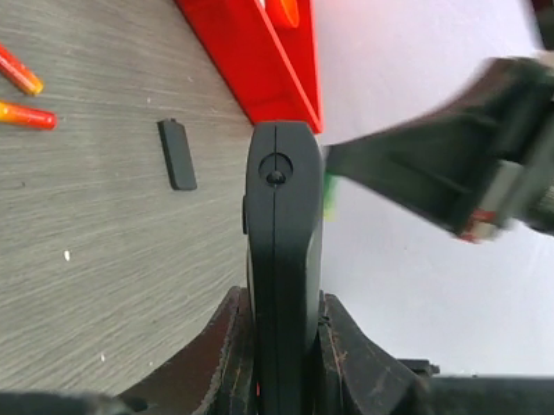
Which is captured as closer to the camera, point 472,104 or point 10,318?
point 10,318

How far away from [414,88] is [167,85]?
43.5 centimetres

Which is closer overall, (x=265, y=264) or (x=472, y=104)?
(x=265, y=264)

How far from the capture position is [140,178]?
15.60 inches

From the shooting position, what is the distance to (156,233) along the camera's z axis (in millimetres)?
399

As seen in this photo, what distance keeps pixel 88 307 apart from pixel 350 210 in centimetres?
57.2

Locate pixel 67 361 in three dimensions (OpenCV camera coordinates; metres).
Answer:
(-0.109, 0.081, 0.283)

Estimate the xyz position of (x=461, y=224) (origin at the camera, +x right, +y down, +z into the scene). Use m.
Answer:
(0.100, 0.009, 0.292)

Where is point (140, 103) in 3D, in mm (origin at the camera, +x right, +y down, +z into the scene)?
(-103, -79, 422)

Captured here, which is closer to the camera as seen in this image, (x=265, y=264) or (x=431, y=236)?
(x=265, y=264)

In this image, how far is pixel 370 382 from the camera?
0.081 m

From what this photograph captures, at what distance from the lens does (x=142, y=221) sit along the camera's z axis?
385 millimetres

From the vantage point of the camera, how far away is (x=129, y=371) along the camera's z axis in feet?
1.083

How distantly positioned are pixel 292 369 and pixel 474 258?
0.745 m

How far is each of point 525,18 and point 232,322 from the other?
76.9 cm

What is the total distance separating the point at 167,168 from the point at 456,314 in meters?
0.553

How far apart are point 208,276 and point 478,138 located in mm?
259

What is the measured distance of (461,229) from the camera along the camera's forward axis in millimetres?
293

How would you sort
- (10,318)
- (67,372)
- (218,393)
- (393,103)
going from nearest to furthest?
(218,393) < (10,318) < (67,372) < (393,103)

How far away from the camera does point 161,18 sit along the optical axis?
1.616 feet

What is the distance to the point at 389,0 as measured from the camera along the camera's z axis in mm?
787

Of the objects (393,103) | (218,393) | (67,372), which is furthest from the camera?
(393,103)

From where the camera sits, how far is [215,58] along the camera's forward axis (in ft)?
1.904
